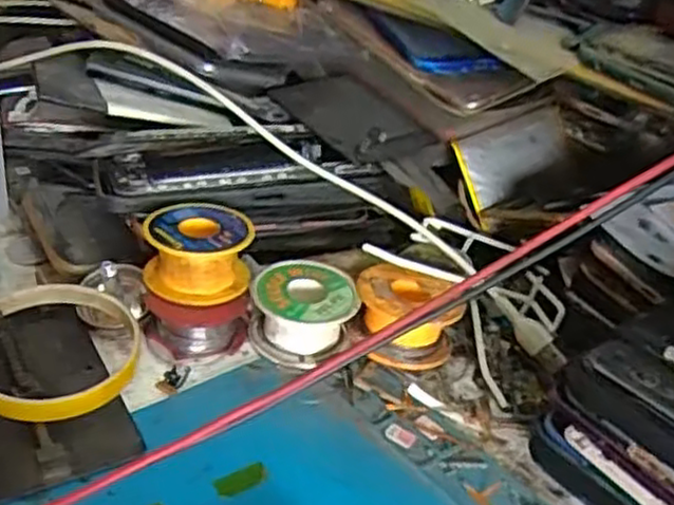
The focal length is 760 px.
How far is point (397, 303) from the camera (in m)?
0.364
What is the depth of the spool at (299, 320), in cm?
38.6
